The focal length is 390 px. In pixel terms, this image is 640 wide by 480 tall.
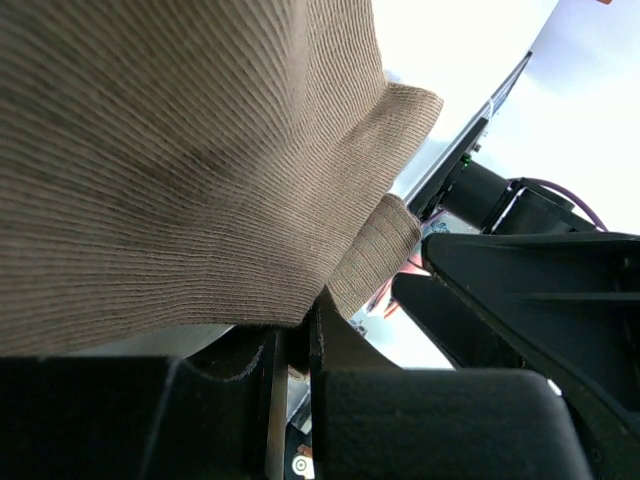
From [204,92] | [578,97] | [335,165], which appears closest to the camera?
[204,92]

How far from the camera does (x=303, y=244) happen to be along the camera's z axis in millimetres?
116

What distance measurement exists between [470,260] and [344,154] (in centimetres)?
6.7

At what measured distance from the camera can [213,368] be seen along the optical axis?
7.0 centimetres

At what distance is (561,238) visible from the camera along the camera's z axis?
0.483ft

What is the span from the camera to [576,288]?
144 millimetres

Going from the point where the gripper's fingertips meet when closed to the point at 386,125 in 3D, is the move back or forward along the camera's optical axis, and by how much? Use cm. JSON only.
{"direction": "back", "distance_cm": 2.2}

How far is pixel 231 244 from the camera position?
0.090 meters

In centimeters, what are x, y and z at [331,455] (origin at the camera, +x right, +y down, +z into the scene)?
(0.1, 1.6, 3.0)

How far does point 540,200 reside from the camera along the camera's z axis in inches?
15.01

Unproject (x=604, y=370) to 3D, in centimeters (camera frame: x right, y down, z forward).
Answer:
(9.8, 4.4, 13.2)

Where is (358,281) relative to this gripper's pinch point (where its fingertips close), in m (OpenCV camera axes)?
(0.022, -0.002, 0.006)

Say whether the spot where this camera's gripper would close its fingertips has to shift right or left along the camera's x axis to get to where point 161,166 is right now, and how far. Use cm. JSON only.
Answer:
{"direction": "left", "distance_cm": 1.8}

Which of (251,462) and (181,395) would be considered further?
(251,462)

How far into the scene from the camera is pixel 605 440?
4.93 inches

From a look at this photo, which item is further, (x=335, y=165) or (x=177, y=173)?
(x=335, y=165)

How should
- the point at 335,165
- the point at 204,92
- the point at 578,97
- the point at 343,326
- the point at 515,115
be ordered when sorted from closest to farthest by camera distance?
the point at 204,92, the point at 343,326, the point at 335,165, the point at 578,97, the point at 515,115

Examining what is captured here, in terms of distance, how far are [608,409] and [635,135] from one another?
0.600 metres

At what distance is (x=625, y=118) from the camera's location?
1.798ft

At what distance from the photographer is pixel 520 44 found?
409mm

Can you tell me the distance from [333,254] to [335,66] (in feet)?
0.200

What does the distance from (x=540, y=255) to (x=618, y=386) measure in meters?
0.050

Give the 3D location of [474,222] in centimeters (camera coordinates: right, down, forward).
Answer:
(17.2, -2.2, 43.1)

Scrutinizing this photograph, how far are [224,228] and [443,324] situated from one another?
139mm

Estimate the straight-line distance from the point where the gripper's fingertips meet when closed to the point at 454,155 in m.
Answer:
0.321

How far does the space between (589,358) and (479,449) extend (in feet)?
0.440

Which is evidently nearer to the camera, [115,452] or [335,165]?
[115,452]
